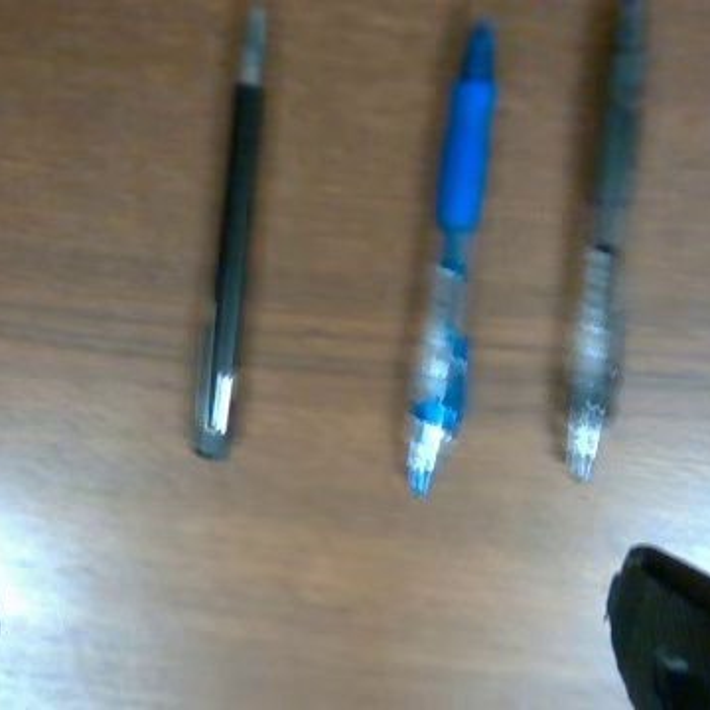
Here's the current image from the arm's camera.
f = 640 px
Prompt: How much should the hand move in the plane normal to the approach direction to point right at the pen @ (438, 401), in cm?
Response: Right: 4.1 cm; down: 3.2 cm

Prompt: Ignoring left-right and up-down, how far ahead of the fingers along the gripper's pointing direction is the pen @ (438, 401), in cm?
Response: 10.8 cm

